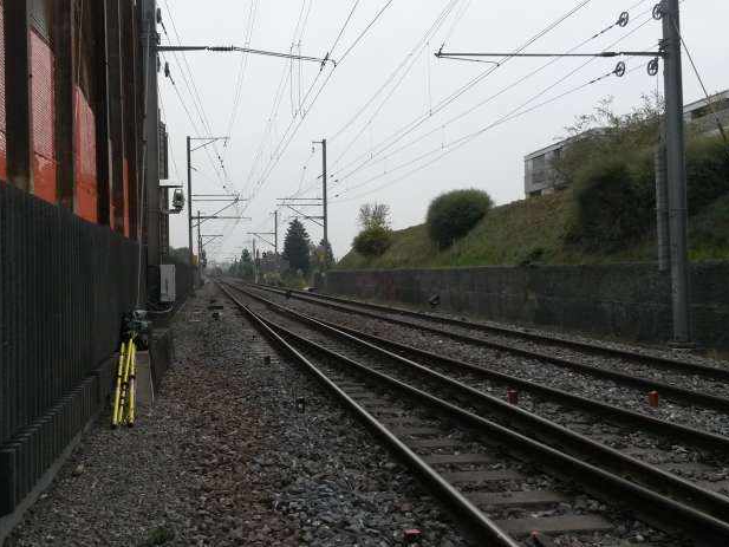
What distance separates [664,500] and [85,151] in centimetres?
978

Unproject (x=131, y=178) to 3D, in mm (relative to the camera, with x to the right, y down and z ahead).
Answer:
(-5177, -2102, 16339)

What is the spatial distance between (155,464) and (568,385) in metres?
6.65

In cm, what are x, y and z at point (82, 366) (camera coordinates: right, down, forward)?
(-312, 103, 811)

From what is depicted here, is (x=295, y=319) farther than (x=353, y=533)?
Yes

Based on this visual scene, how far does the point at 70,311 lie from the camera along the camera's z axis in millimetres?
7366

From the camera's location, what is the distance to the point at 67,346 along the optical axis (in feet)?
23.7

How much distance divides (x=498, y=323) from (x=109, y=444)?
1825 cm

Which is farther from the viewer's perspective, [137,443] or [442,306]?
[442,306]

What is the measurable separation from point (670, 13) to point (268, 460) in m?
13.7

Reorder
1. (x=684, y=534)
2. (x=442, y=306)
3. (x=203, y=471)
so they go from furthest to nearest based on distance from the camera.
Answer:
1. (x=442, y=306)
2. (x=203, y=471)
3. (x=684, y=534)

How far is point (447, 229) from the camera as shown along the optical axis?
3872 cm

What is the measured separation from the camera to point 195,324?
1031 inches

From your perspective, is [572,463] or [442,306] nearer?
[572,463]

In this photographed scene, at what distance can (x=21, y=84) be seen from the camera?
7.33 meters

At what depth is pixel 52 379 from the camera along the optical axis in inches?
258

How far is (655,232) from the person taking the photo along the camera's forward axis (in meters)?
20.8

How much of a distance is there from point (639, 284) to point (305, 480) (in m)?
13.6

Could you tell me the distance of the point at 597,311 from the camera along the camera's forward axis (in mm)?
19914

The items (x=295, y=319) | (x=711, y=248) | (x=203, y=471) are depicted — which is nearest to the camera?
(x=203, y=471)

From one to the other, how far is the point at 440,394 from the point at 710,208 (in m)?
11.9

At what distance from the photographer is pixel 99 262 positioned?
30.8ft

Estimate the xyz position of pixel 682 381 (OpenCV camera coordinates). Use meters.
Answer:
(4.98, 1.69, 11.39)
